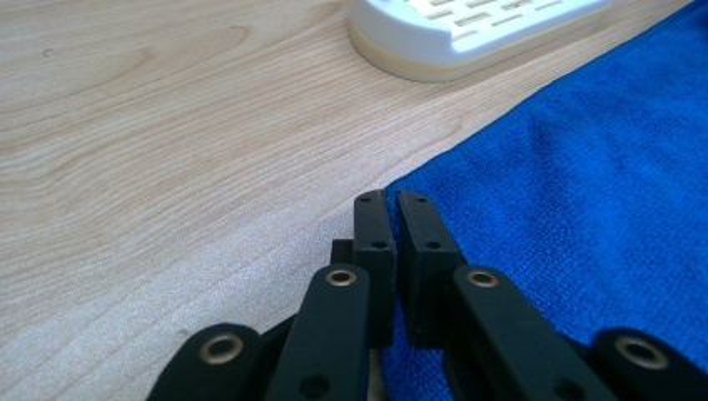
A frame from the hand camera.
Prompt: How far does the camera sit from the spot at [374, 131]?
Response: 140 mm

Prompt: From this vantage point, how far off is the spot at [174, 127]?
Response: 130 mm

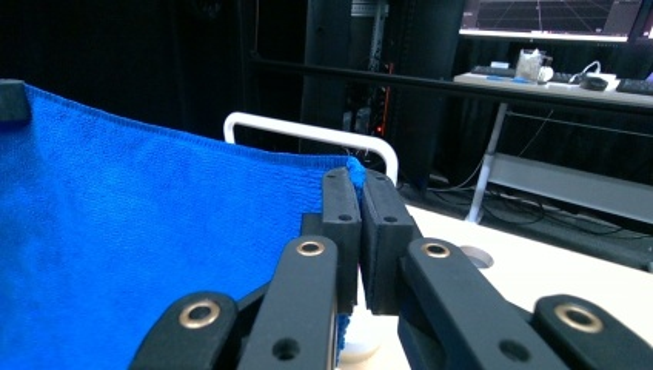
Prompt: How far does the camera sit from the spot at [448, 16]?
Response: 1439 mm

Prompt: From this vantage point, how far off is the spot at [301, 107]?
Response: 1742 mm

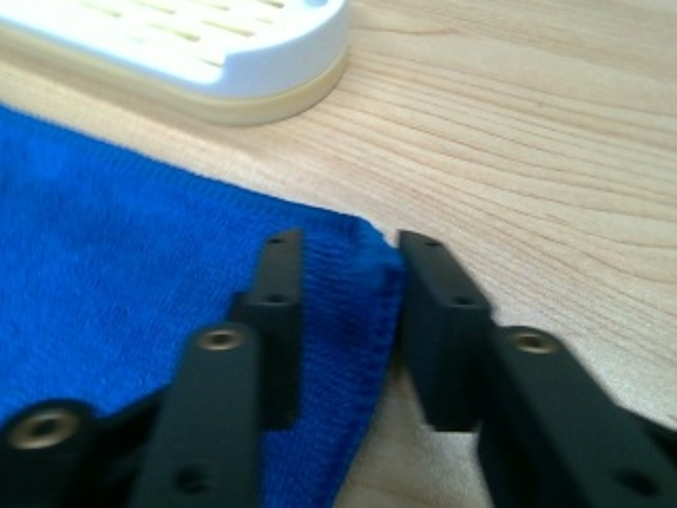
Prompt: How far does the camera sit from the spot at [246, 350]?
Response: 66 mm

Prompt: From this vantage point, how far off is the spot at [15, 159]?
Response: 118 mm

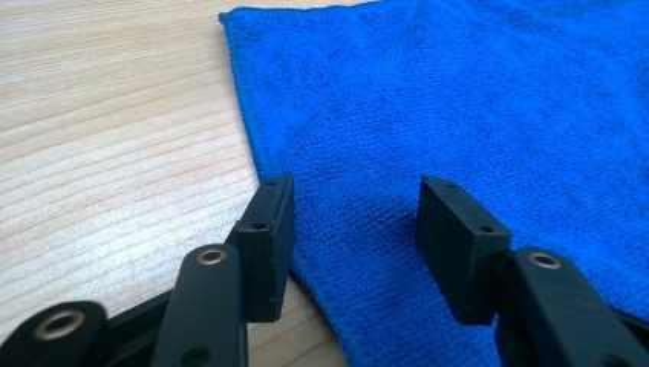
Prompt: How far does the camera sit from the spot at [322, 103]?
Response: 138 mm

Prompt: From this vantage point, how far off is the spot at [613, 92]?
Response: 164 mm

